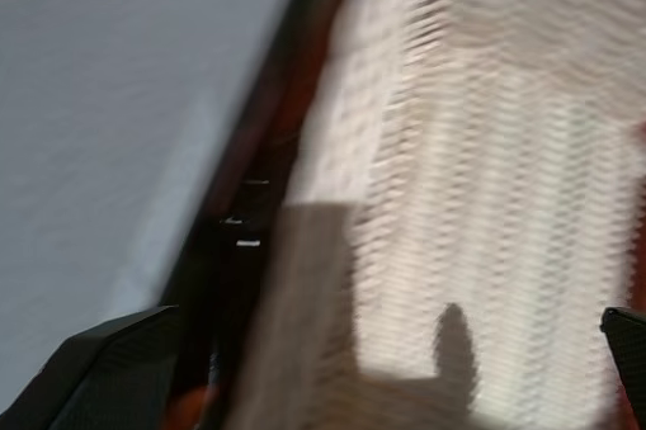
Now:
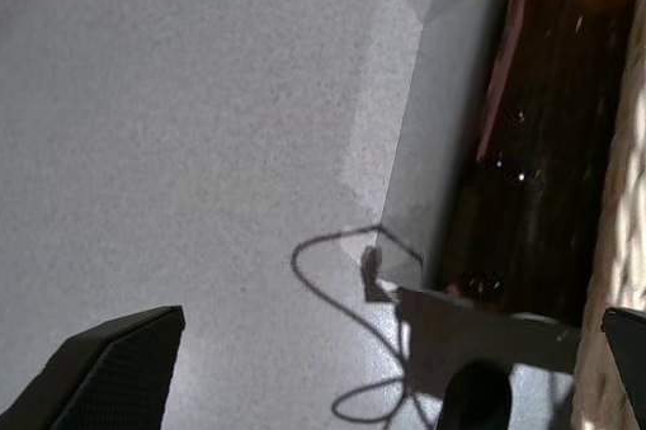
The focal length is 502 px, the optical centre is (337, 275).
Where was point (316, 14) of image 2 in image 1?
[114, 110]
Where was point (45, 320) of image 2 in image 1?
out of view
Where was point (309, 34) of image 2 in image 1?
[101, 129]
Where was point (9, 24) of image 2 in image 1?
out of view
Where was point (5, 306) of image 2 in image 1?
out of view
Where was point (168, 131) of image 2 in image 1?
out of view
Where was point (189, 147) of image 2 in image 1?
out of view
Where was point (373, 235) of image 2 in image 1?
hidden
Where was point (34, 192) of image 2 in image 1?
out of view
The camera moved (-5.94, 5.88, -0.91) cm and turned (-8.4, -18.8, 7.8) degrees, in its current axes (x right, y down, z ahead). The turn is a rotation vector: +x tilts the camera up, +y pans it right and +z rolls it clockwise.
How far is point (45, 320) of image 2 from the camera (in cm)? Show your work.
Match in image 1: out of view, so can't triangulate
Depth ≈ 59.5 cm
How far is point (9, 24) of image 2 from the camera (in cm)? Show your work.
Match in image 1: out of view, so can't triangulate
Depth ≈ 60.7 cm
